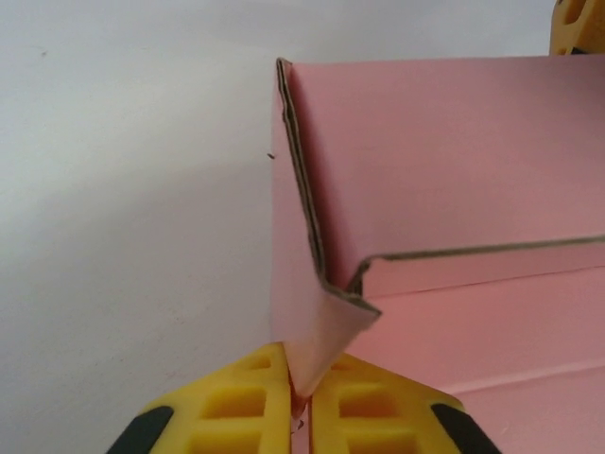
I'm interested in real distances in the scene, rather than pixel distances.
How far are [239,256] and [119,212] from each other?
0.179 feet

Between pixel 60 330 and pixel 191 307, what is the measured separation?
44 millimetres

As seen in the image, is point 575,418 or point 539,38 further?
point 539,38

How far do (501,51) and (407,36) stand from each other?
6.7 centimetres

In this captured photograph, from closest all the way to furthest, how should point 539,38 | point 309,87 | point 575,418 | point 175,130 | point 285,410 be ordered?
point 285,410 < point 309,87 < point 575,418 < point 175,130 < point 539,38

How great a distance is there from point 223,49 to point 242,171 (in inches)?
3.92

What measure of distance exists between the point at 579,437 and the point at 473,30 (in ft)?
0.865

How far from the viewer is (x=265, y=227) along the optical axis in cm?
15.8

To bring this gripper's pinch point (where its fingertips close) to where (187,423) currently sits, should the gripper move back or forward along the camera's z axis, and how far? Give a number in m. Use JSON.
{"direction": "back", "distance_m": 0.034}

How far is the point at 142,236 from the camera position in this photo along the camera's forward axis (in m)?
0.149

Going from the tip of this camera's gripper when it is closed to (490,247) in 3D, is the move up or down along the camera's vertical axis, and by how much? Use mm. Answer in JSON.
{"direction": "up", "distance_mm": 31}

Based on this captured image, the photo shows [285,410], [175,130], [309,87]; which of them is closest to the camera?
[285,410]

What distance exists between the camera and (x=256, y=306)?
0.138 m

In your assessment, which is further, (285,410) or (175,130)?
(175,130)

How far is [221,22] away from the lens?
0.243 m

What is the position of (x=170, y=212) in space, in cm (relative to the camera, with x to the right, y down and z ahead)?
(-5.4, -0.6, 15.7)

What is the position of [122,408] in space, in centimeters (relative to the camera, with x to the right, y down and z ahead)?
(-5.5, 5.7, 11.5)

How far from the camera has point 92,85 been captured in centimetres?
19.6

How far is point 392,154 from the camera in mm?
75

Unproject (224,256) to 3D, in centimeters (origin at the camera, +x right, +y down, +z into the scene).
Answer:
(-3.0, 1.2, 14.8)

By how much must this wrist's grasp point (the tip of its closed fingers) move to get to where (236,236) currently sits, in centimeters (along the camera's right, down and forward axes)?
(-2.8, -3.0, 6.1)

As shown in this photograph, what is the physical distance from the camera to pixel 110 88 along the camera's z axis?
7.71 inches

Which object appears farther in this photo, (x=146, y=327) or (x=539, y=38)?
(x=539, y=38)

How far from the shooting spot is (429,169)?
7.3 cm

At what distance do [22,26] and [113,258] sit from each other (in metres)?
0.176

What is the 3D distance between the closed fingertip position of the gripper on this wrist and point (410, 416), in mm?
36

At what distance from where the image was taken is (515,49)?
0.863 feet
